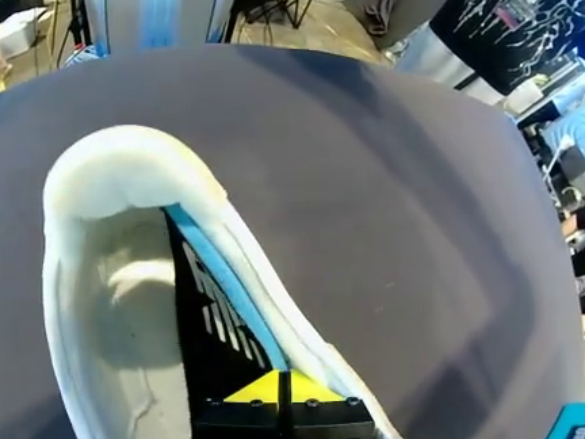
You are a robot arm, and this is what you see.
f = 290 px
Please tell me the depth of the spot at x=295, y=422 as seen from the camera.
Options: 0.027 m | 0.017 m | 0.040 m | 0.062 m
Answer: 0.062 m
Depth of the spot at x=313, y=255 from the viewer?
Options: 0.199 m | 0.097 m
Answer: 0.199 m
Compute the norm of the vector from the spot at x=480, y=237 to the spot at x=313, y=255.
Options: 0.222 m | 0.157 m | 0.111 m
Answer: 0.222 m
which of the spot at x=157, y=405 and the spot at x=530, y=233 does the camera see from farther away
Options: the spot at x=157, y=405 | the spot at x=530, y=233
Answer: the spot at x=530, y=233
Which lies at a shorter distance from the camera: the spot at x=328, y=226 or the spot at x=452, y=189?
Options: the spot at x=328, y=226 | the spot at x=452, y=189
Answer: the spot at x=328, y=226
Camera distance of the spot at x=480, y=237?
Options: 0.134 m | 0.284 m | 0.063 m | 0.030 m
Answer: 0.284 m
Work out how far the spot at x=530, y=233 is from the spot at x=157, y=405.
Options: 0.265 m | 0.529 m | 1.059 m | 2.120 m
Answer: 0.529 m
